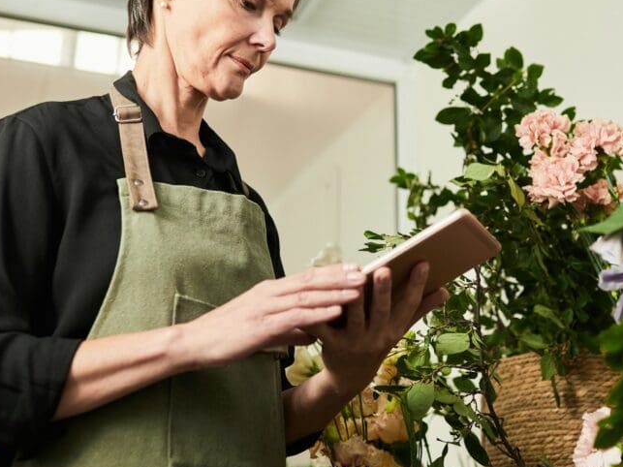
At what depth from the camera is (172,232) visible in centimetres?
112

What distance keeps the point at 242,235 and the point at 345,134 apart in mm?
1804

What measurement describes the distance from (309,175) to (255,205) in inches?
64.1

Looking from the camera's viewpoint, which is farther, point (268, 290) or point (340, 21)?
point (340, 21)

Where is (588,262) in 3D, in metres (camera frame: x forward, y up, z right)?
(1.55, -0.05, 0.50)

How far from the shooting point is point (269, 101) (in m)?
2.88

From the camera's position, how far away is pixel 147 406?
102cm

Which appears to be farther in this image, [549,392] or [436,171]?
[436,171]

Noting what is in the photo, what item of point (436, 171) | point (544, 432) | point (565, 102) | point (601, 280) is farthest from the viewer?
point (436, 171)

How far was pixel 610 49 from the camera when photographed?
2.04 m

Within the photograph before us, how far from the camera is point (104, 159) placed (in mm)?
1127

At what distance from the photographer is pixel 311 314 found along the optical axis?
3.05 feet

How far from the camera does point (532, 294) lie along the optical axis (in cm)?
165

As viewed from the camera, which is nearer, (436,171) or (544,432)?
(544,432)

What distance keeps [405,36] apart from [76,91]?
108 centimetres

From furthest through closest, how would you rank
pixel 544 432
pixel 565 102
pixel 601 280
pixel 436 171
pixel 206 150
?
pixel 436 171 → pixel 565 102 → pixel 544 432 → pixel 206 150 → pixel 601 280

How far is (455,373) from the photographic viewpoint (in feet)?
8.62

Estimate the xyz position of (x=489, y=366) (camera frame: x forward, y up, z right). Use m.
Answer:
(1.52, -0.23, 0.31)

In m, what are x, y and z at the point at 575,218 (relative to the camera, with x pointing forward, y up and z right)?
(1.54, 0.03, 0.48)

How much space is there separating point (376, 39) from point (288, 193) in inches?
24.4

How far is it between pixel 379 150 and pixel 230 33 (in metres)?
1.79

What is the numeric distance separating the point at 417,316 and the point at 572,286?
0.55 metres

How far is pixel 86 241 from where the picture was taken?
3.50ft
